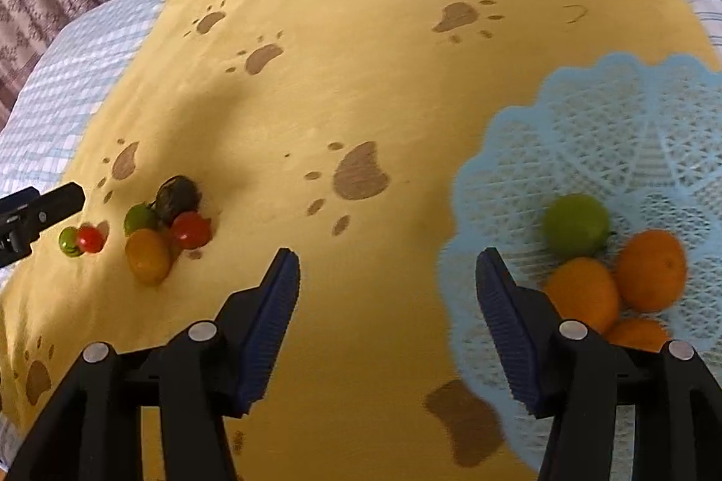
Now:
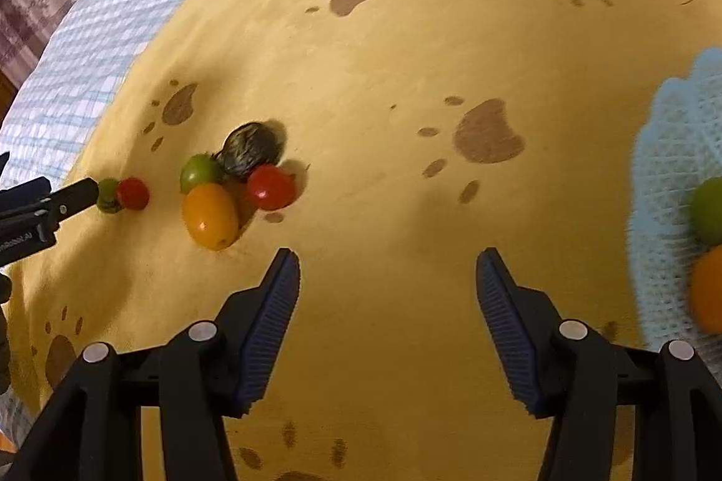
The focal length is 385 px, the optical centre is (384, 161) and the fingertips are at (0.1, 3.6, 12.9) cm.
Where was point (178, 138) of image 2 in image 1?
[123, 191]
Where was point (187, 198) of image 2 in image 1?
[129, 242]
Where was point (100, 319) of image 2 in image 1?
[67, 346]
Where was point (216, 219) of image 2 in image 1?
[151, 259]
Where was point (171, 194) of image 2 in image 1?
[118, 240]
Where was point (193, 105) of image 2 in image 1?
[135, 161]
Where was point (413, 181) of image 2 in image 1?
[298, 219]
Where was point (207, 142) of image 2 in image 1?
[144, 194]
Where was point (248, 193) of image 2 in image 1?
[174, 236]
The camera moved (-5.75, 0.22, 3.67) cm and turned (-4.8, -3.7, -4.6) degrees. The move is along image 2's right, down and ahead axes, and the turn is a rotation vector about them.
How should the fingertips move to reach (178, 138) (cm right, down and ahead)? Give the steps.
Same point in image 1: (123, 191)
Lens distortion: too large to triangulate
Depth ≈ 27.7 cm
Right of the camera ≈ -16.6 cm
Down from the camera ≈ -1.8 cm
Offset = (right, down, depth) - fingertips = (-16.6, -1.8, 27.7) - (0.1, 3.6, 12.9) = (-16.7, -5.4, 14.8) cm
Between the fingers? no
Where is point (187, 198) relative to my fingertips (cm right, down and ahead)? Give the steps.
Same point in image 1: (129, 242)
Lens distortion: too large to triangulate
Depth ≈ 21.6 cm
Right of the camera ≈ -12.3 cm
Down from the camera ≈ 2.3 cm
Offset = (right, down, depth) - fingertips = (-12.3, 2.3, 21.6) - (0.1, 3.6, 12.9) = (-12.4, -1.3, 8.7) cm
Between the fingers? no
